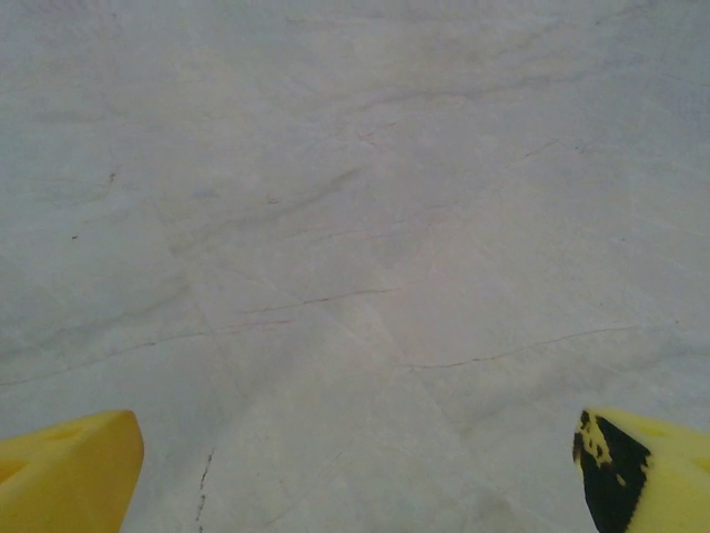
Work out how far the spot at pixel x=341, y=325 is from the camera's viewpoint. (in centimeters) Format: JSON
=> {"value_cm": 16.5}
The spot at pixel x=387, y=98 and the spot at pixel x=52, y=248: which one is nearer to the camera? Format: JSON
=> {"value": "spot at pixel x=52, y=248"}
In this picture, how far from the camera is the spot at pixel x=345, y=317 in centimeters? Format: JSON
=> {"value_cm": 16.7}
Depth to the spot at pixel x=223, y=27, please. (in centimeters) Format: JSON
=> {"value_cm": 30.4}
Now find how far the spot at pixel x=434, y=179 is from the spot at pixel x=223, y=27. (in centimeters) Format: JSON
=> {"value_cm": 20.5}
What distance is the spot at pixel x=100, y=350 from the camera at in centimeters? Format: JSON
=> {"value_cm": 16.4}
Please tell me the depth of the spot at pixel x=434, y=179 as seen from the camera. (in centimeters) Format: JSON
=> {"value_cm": 20.7}
